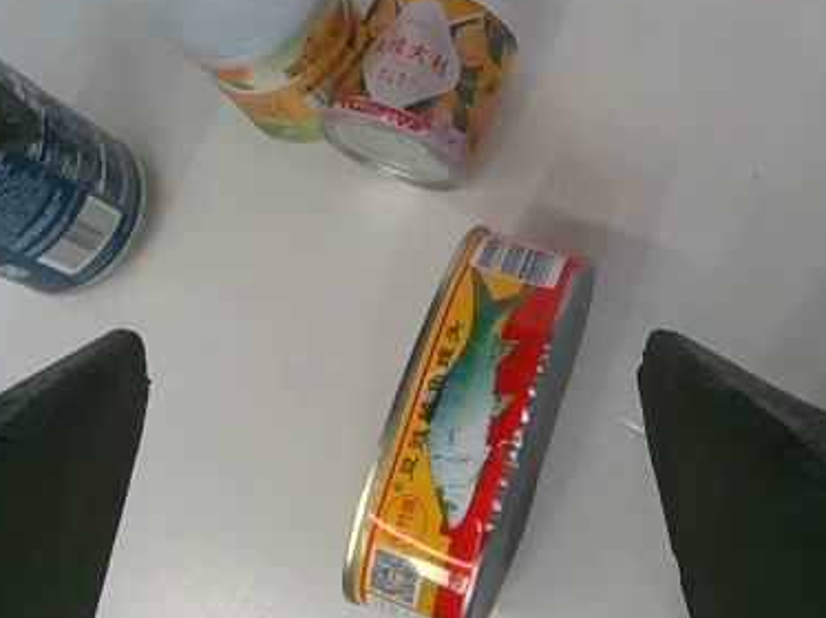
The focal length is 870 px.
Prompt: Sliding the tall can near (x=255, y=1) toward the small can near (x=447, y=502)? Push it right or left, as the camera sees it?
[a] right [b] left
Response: [a]

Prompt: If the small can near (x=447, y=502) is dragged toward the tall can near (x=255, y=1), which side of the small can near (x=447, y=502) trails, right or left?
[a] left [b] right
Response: [b]

